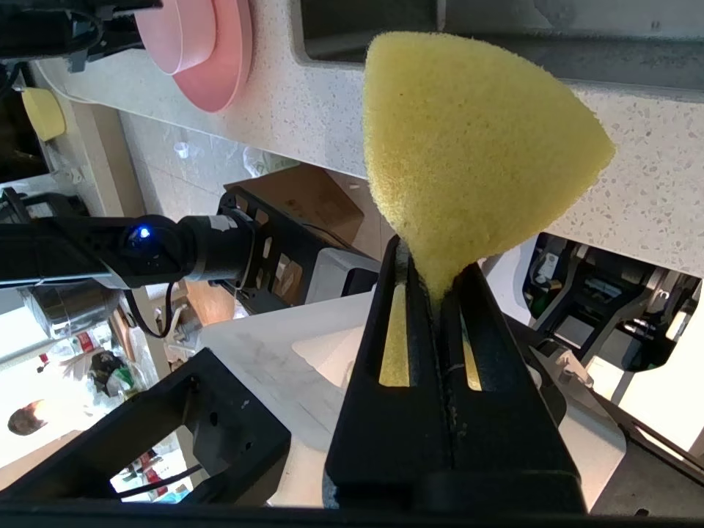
Prompt: Which sits in front relative to the camera, the spot at [338, 196] or the spot at [25, 427]?
Options: the spot at [25, 427] | the spot at [338, 196]
Response: the spot at [338, 196]

Prompt: how far behind the spot at [301, 89], depth-wise, is the spot at [123, 332]?
Options: 1060 mm | 2188 mm | 514 mm
Response: 1060 mm

Prompt: What's the distance to the spot at [644, 455] from the camera position?
Options: 635 mm | 182 mm | 340 mm | 98 mm
Response: 340 mm

Prompt: distance from camera to the spot at [219, 45]?
Options: 295 mm | 551 mm | 85 mm | 158 mm
Response: 551 mm

Prompt: Give me the range from the camera to the spot at [53, 120].
Options: 615 mm | 1120 mm
Response: 1120 mm

Prompt: How much is the distance from the spot at [301, 89] to the spot at [644, 455]?
Options: 102 mm | 213 mm | 441 mm | 49 mm
Response: 441 mm

